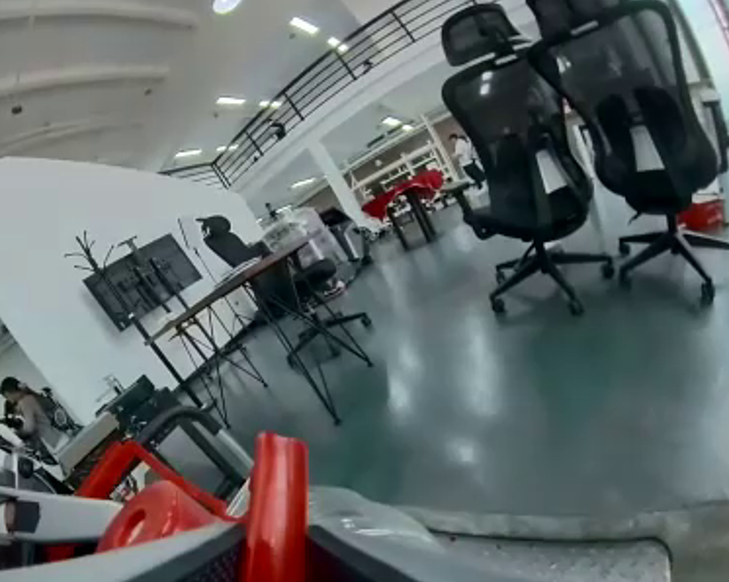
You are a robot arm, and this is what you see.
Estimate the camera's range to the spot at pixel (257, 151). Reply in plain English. 6.29 m from the camera.
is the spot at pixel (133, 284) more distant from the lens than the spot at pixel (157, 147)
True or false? false
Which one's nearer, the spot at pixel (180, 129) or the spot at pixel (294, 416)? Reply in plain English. Going with the spot at pixel (294, 416).
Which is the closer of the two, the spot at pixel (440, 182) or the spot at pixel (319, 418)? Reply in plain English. Going with the spot at pixel (319, 418).
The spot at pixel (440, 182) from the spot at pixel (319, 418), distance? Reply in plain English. It's about 2.99 m.
